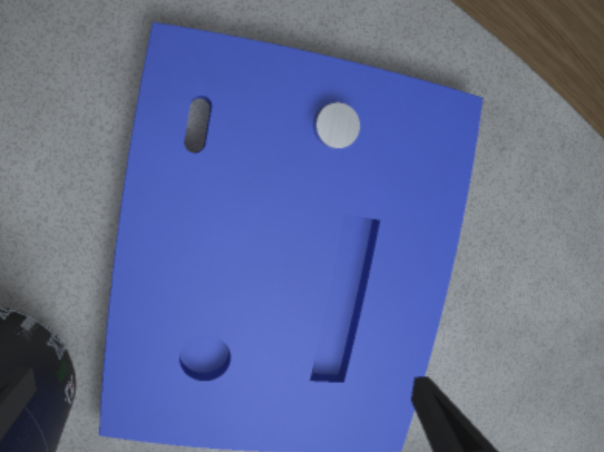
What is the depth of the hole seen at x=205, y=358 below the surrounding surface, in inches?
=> 0.4
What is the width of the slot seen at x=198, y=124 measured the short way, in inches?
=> 0.4
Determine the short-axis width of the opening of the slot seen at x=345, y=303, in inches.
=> 0.7
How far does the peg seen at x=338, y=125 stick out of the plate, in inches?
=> 0.3
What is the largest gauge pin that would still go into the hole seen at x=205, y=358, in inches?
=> 1.0
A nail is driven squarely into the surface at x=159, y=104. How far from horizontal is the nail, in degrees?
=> 90
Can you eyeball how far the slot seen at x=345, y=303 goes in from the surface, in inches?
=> 0.4
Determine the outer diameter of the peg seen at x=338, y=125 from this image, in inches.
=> 0.8
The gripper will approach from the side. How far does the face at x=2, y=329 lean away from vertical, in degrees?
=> 0
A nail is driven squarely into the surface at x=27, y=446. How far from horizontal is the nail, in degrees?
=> 0
